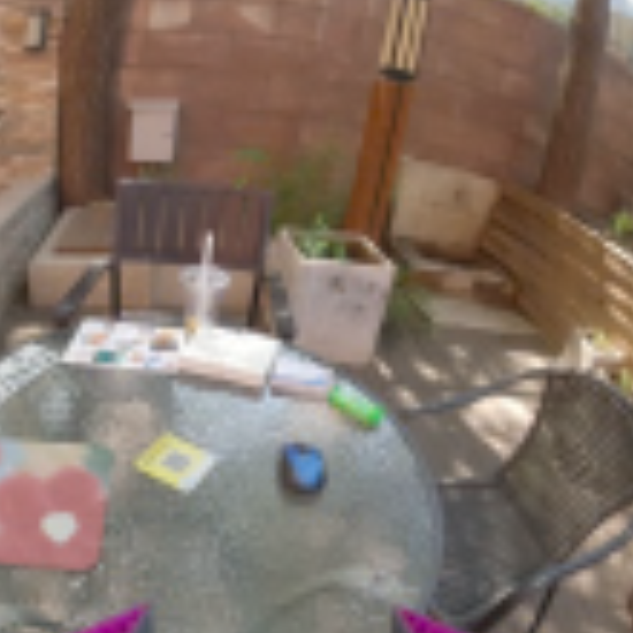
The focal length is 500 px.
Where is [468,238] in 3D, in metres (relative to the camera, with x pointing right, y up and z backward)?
(1.233, 0.672, -3.956)

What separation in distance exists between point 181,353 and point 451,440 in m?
1.505

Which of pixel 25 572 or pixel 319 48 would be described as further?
pixel 319 48

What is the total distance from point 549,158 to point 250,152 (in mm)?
2163

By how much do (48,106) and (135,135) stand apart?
2.146 feet

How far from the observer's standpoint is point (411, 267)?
3325mm

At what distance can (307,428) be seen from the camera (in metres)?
0.762

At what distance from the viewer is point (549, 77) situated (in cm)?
355.3

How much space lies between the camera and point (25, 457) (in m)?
0.587

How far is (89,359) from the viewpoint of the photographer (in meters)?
0.810

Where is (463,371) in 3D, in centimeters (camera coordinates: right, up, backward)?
(76.7, -25.9, -254.7)

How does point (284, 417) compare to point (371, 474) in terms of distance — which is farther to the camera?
point (284, 417)

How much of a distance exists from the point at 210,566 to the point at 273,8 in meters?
3.594

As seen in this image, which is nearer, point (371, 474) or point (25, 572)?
point (25, 572)

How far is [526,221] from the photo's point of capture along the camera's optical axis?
11.270 ft

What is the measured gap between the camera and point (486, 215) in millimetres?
3885

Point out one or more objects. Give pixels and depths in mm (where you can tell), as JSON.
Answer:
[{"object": "pink-red round mat", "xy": [25, 503], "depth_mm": 520}, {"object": "white cup", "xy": [204, 296], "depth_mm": 902}, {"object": "white planter", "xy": [336, 296], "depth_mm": 2130}, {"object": "round glass table", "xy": [233, 624]}, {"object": "small blue mouse", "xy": [302, 474], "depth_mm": 634}, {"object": "brick wall", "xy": [204, 48], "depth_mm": 3114}]

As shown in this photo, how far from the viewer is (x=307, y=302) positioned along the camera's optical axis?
2.100 meters
